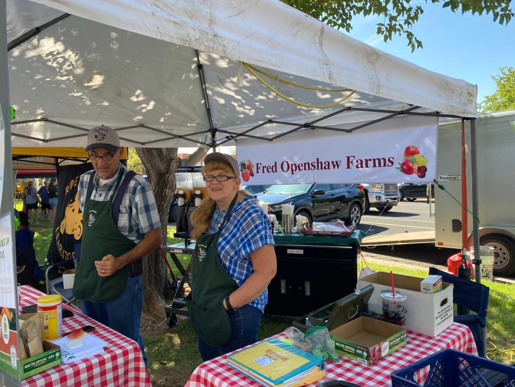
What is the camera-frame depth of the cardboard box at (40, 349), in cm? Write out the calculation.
Opposite edges: (31, 313), (33, 375)
Physical size across the view ≈ 24.8 cm
Size in the image = √((33 - 31)² + (375 - 313)²) = 62 px
Focal length ≈ 370 px
Distance = focal length · physical size / size in the image = 370 · 24.8 / 62 = 148.0 cm
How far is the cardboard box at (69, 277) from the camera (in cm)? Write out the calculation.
Opposite edges: (69, 269), (66, 289)
Physical size across the view ≈ 17.9 cm
Size in the image = √((69 - 66)² + (289 - 269)²) = 20 px
Distance = focal length · physical size / size in the image = 370 · 17.9 / 20 = 331.1 cm
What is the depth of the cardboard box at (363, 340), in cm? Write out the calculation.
Opposite edges: (330, 335), (406, 335)
Physical size across the view ≈ 36.2 cm
Size in the image = 406 - 330 = 76 px
Distance = focal length · physical size / size in the image = 370 · 36.2 / 76 = 176.2 cm
